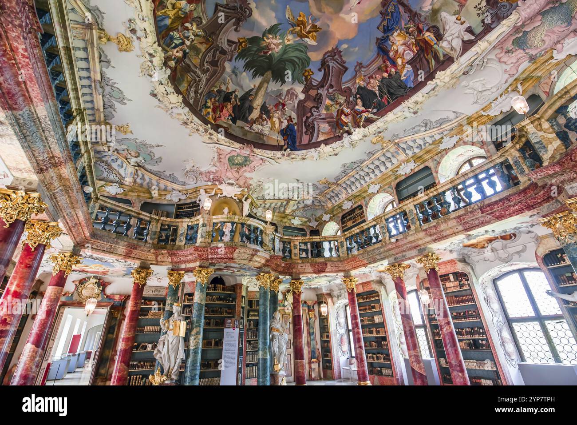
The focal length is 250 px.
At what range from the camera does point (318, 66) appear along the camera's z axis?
471 inches

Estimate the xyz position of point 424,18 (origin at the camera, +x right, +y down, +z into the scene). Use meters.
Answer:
(5.02, -7.12, 9.38)

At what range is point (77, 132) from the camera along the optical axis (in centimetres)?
778

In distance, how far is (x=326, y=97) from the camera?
41.2 ft

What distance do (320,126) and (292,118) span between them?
1.50 m

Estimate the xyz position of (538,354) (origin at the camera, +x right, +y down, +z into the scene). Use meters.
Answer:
(9.35, 5.33, 9.54)

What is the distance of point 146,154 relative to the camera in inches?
465

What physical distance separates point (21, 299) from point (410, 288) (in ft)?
50.6

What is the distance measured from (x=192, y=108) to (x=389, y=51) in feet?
28.0

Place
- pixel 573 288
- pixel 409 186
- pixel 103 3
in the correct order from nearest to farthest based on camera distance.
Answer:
pixel 103 3 → pixel 573 288 → pixel 409 186

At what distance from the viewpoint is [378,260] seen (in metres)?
12.0

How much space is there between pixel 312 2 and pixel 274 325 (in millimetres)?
13805

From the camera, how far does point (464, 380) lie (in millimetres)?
8594

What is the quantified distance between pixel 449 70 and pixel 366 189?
664 centimetres

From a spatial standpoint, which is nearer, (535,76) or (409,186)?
(535,76)

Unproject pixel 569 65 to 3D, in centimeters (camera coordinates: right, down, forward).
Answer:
(868, -455, 788)

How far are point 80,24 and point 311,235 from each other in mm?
14193

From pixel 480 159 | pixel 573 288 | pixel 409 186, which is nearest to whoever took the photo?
pixel 573 288

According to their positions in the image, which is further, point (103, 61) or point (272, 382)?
point (272, 382)

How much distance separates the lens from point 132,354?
12586 millimetres

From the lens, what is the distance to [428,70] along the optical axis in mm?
9742

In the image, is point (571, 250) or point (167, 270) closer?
point (571, 250)

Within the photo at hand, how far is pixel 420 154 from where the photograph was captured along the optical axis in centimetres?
1200
